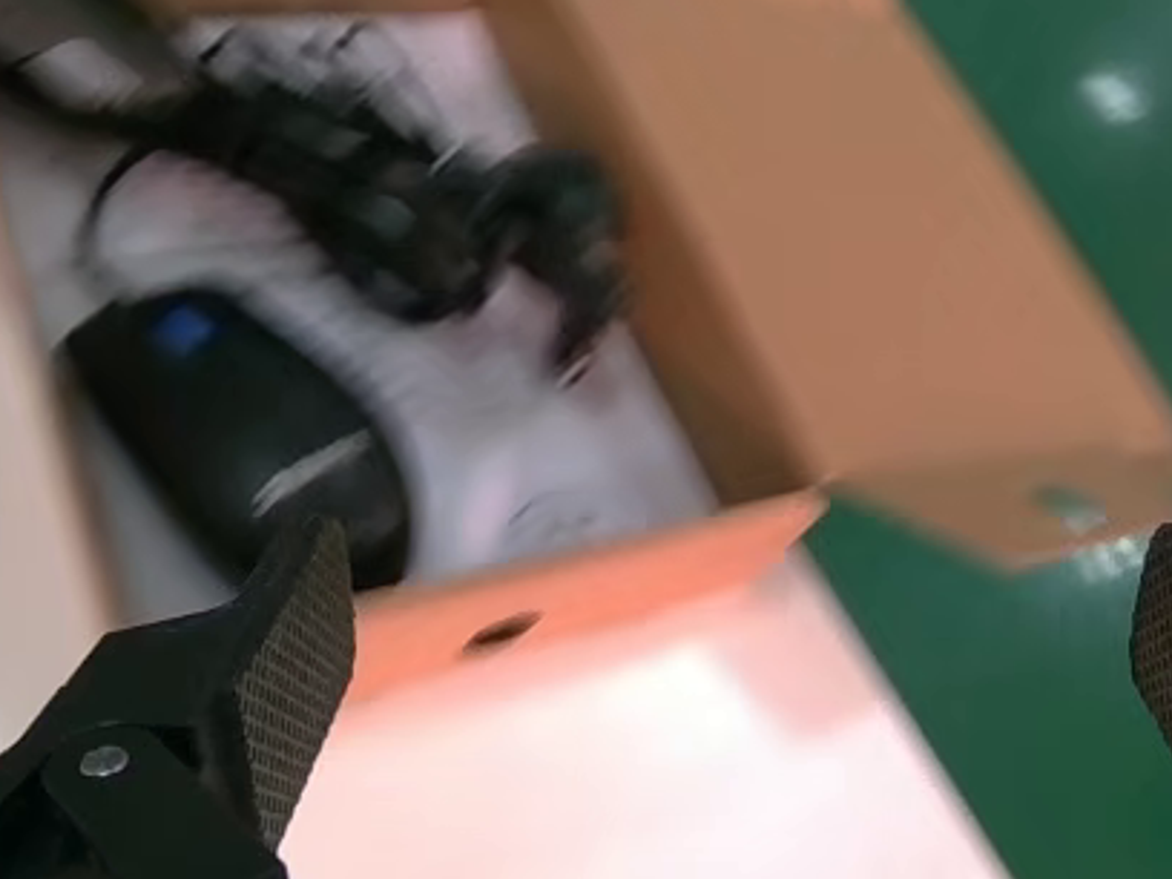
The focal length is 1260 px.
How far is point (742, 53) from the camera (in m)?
0.415
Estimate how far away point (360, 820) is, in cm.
31.0
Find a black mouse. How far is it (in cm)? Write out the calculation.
Pixel: (259, 449)
Opposite edges: (168, 507), (331, 380)
Size in the image = sqrt((331 - 168)^2 + (507 - 380)^2) = 207 px
Real size ≈ 4.7 cm
Depth = focal length * real size / size in the image = 1260 * 4.7 / 207 = 28.6 cm
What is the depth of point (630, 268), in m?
0.374
